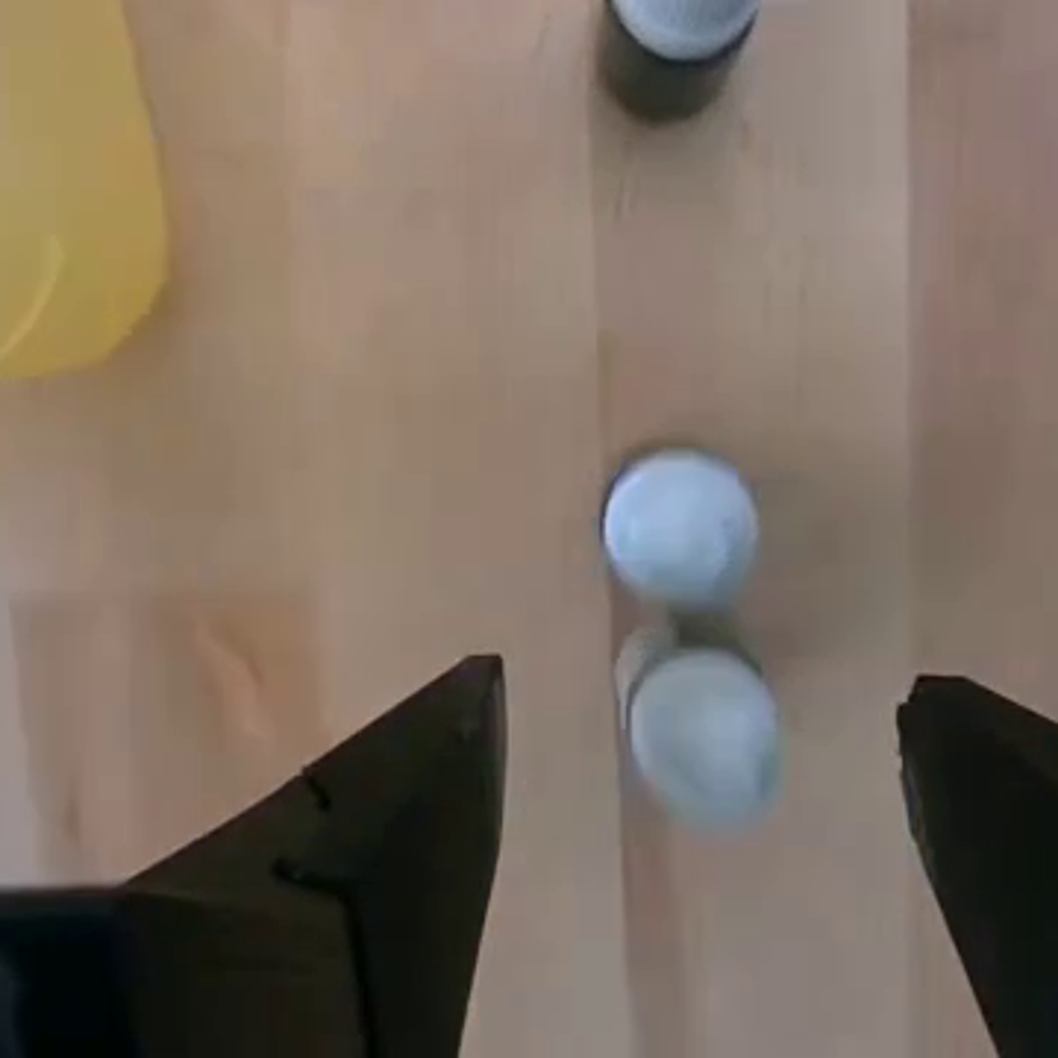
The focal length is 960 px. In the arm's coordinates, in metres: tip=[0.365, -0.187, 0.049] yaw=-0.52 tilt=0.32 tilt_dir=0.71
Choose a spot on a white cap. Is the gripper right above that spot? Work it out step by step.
White cap: pixel (683, 512)
Going straight down, the gripper lands at: (716, 704)
Offset right in the picture ≈ -0.003 m
Offset up in the picture ≈ 0.022 m
Picture right, in the arm's axes = (cos(yaw), sin(yaw)) = (cos(-0.52), sin(-0.52)) = (0.868, -0.497)
Picture up, in the arm's axes = (-sin(yaw), cos(yaw)) = (0.497, 0.868)
Move = offset right · picture right + offset up · picture up = -0.003 · (0.868, -0.497) + 0.022 · (0.497, 0.868) = (0.008, 0.021) m
New position = tip + move = (0.365, -0.187) + (0.008, 0.021) = (0.373, -0.166) m
Length of the move = √(0.008² + 0.021²) = 0.022 m
Lined up (within 0.02 m)? 0.022 ≥ 0.02, so no
